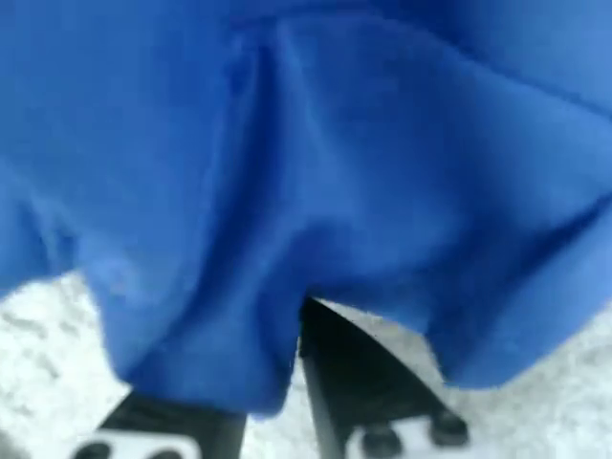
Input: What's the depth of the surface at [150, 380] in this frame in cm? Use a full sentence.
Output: The camera sees the surface at [150, 380] at a depth of 9.8 cm.
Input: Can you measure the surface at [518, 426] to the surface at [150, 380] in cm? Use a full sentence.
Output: Measured point to point, the surface at [518, 426] and the surface at [150, 380] are 13.2 cm apart.
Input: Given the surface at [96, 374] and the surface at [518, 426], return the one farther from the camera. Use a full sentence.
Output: Ranking the surface at [96, 374] and the surface at [518, 426] by depth, the farther comes out as the surface at [518, 426].
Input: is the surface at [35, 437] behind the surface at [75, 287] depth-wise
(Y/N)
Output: Y
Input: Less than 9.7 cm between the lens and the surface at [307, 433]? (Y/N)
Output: N
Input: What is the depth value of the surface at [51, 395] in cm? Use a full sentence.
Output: The surface at [51, 395] has a depth from the camera of 13.9 cm.
